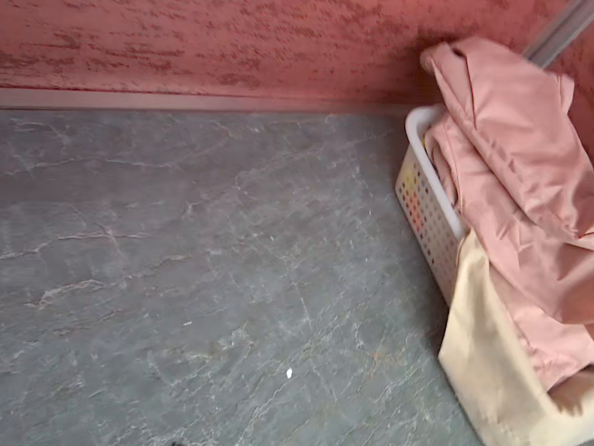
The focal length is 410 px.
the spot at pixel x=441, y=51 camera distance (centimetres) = 44.3
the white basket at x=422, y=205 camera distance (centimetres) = 46.7
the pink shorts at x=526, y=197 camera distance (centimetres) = 36.3
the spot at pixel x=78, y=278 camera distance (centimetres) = 37.9
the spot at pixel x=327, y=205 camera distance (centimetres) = 49.2
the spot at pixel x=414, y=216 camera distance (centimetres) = 49.5
